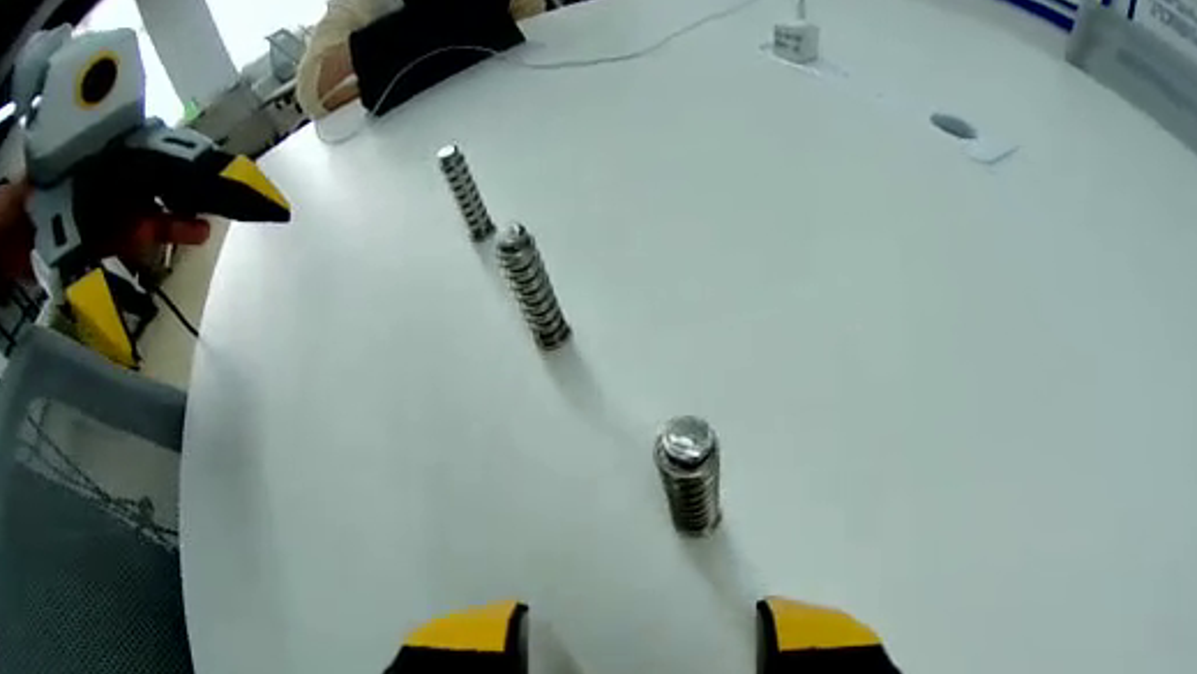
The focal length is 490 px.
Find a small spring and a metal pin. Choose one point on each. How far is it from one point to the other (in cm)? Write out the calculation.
Small spring: at (453, 162), depth ≈ 22.0 cm
Metal pin: at (688, 453), depth ≈ 10.7 cm
Offset in the image plane ≈ 16.8 cm
Depth offset = 22.0 − 10.7 = 11.3 cm
Distance = √(offset in the image plane² + depth offset²) = √(16.8² + 11.3²) = 20.2 cm
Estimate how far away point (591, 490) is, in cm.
16.7
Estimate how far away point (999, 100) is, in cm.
31.9
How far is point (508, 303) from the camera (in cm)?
22.7
